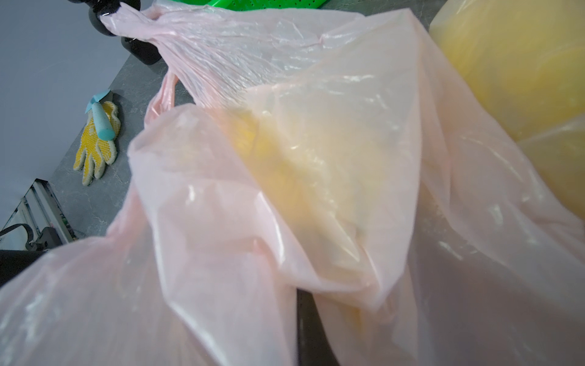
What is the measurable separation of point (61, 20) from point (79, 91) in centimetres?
13.3

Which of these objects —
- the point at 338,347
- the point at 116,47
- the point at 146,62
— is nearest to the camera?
the point at 338,347

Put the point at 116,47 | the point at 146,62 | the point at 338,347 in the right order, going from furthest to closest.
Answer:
the point at 116,47 > the point at 146,62 > the point at 338,347

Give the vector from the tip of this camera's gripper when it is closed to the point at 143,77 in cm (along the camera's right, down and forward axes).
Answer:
(-33.7, -26.0, 36.2)

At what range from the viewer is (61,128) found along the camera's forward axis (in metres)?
0.494

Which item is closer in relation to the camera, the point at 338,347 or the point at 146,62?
the point at 338,347

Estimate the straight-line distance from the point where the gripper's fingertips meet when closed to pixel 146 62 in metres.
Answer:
0.569

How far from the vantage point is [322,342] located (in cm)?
6.7

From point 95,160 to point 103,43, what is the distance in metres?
0.304

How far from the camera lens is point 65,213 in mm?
403

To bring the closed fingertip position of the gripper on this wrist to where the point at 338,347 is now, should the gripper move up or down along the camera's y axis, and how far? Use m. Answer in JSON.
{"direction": "down", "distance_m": 0.044}

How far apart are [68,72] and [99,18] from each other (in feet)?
0.655

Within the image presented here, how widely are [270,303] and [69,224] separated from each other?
508 mm

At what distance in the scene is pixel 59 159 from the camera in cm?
51.0

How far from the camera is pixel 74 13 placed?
45.6cm

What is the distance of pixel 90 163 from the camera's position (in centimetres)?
40.6

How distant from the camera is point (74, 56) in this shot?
476 mm

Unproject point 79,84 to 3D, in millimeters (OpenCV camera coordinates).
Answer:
(-519, -211, 494)

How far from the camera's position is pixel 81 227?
1.183 feet

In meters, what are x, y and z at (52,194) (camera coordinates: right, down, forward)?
(-0.536, 0.035, 0.454)

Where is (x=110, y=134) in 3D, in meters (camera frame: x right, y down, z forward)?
(-0.353, -0.078, 0.392)

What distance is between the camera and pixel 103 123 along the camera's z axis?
39.5 centimetres

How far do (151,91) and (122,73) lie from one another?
0.192 metres

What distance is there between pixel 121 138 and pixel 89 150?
0.086 meters
